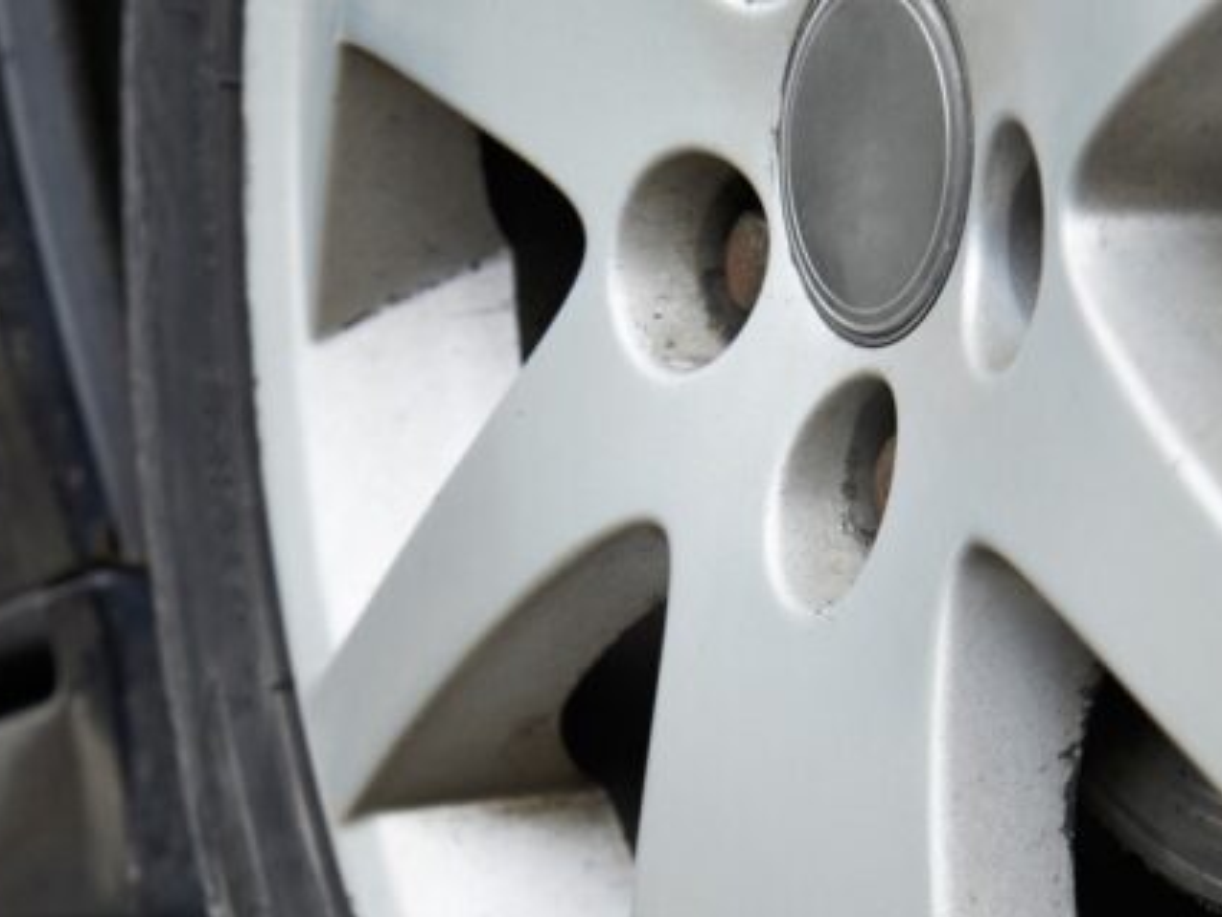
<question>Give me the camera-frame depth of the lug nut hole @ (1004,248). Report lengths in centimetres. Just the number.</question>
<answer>81.3</answer>
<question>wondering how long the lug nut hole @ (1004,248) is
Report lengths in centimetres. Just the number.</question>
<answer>4.5</answer>
